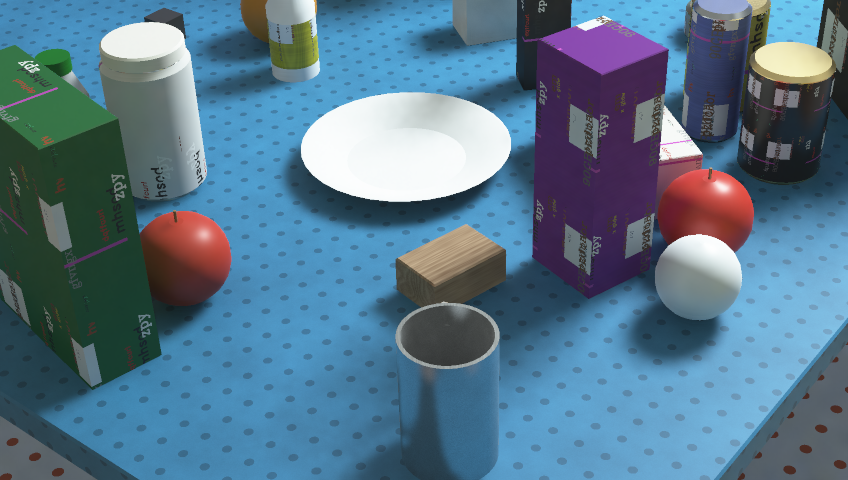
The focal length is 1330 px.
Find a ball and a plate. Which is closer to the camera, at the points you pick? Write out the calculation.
Ball: pixel (698, 277), depth ≈ 100.2 cm
Plate: pixel (406, 146), depth ≈ 126.4 cm
Depths: 100.2 < 126.4
Closer to the camera: ball
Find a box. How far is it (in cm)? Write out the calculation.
Location: (597, 153)
Edge pixels: (596, 294), (603, 16)
Apparent size = √((603 - 596)² + (294 - 16)²) = 278 px
Physical size ≈ 22.1 cm
Distance from the camera = focal length × physical size / apparent size = 1330 × 22.1 / 278 = 105.7 cm
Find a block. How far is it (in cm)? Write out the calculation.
Location: (451, 268)
Edge pixels: (403, 294), (498, 246)
Apparent size = √((498 - 403)² + (294 - 246)²) = 106 px
Physical size ≈ 8.6 cm
Distance from the camera = focal length × physical size / apparent size = 1330 × 8.6 / 106 = 107.9 cm
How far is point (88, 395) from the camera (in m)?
0.992
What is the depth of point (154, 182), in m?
1.186
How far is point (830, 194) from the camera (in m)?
1.185
